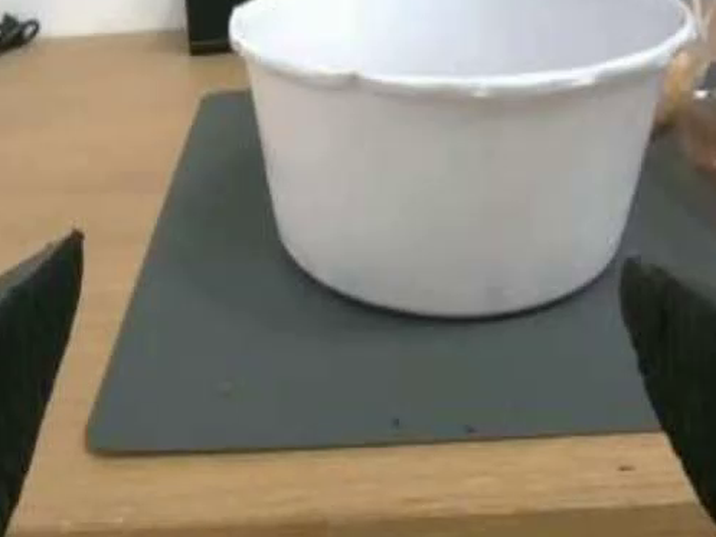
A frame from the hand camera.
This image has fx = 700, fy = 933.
Which is closer to where the photo was taken from, the spot at pixel x=110, y=488 or the spot at pixel x=208, y=79?
spot at pixel x=110, y=488
From where this photo was taken, how far away is the spot at pixel x=317, y=215 (centimetres)? Leave out the unit.
33.1
What distance separates the spot at pixel x=180, y=347 from the camera (centimetres)? Leave out the unit.
32.6
What depth does the camera see the spot at pixel x=587, y=187 at (centimetres)? Leave out the unit.
31.6
Next, the distance between the spot at pixel x=587, y=187 and the spot at pixel x=208, y=79. Report lengths in centimetres. Leave out the unit.
44.2
